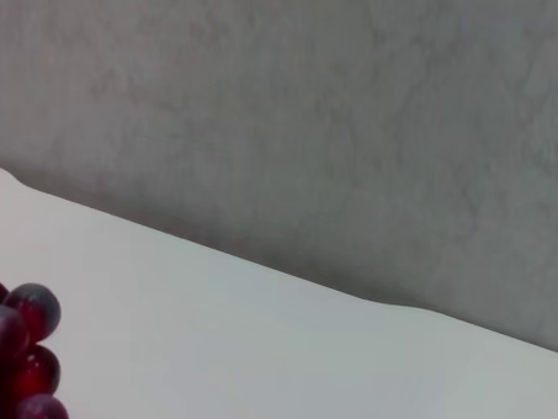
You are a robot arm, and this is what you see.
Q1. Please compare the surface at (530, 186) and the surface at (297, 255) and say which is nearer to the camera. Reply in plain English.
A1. Going with the surface at (530, 186).

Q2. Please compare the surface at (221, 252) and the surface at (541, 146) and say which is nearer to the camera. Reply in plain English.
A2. Going with the surface at (541, 146).

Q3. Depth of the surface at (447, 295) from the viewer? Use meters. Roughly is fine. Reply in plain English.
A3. 0.58 m, roughly.

